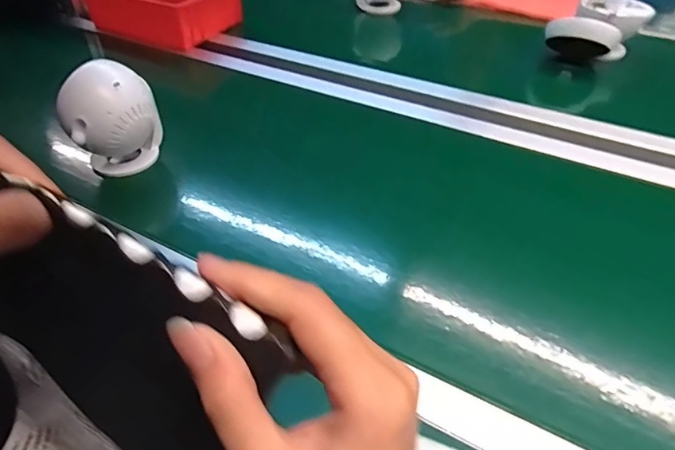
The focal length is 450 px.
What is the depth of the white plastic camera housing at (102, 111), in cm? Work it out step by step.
Endpoints: (109, 59), (109, 177)
Real size ~ 15.3 cm
Size in the image = 177 - 59 = 118 px
Depth = focal length * real size / size in the image = 450 * 15.3 / 118 = 58.3 cm
